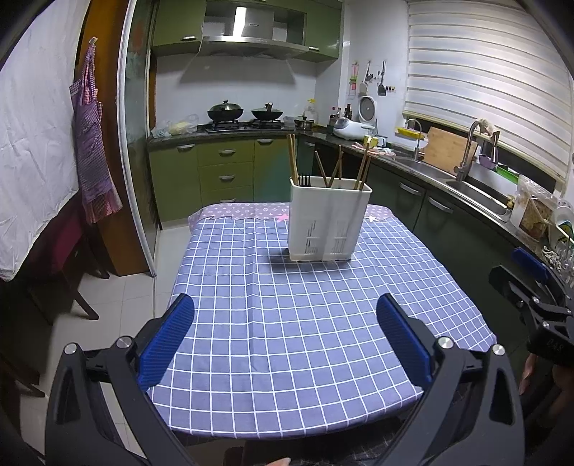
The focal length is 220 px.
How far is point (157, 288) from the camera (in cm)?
122.6
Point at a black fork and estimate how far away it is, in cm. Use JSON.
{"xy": [304, 179], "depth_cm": 40.1}
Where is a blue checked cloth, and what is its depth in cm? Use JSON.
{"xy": [287, 315], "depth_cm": 32.7}
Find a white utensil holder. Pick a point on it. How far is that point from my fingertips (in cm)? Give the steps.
Where the fingertips would meet: at (284, 292), depth ≈ 13.1 cm
White utensil holder: at (328, 218), depth ≈ 38.9 cm
Ahead = object depth - fingertip depth = 38.9 - 13.1 = 25.8 cm
Right of the fingertips ≈ 7.9 cm
Down from the fingertips ≈ -6.4 cm
Straight-line distance = √(ahead² + right² + down²) = √(25.8² + 7.9² + (-6.4)²) = 27.7 cm
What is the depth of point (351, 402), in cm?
20.7
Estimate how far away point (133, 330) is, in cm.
93.3
